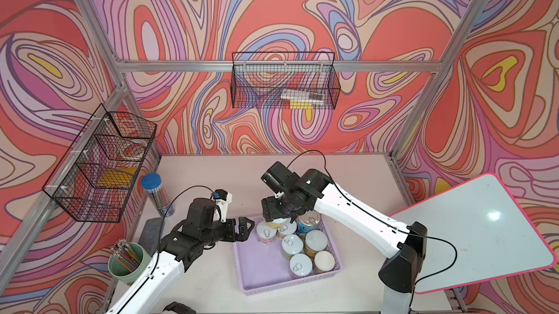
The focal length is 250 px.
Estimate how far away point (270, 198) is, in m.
0.703
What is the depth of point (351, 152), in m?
1.263
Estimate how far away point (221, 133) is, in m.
1.168
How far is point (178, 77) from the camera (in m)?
0.964
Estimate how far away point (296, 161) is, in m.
0.720
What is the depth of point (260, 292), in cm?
80.8
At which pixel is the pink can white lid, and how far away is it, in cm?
(300, 264), 82.7 cm
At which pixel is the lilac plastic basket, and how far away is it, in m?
(265, 268), 0.874 m
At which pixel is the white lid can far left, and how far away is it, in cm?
(292, 244), 87.3 cm
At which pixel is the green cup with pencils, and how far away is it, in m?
(122, 250), 0.740 m
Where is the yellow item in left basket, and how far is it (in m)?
(122, 177), 0.728 m
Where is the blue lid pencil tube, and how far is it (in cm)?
(152, 182), 86.7 cm
